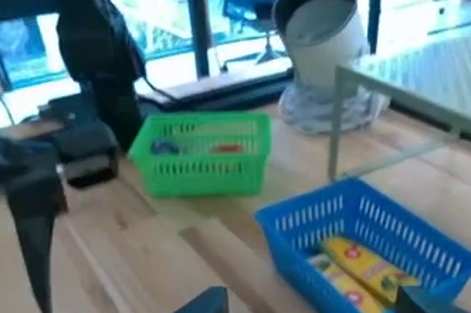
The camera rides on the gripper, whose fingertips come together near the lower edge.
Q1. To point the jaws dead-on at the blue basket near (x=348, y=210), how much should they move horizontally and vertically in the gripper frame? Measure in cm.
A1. Right by 5.6 cm, then down by 8.8 cm

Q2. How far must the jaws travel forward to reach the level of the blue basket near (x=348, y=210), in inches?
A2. 12.6 in

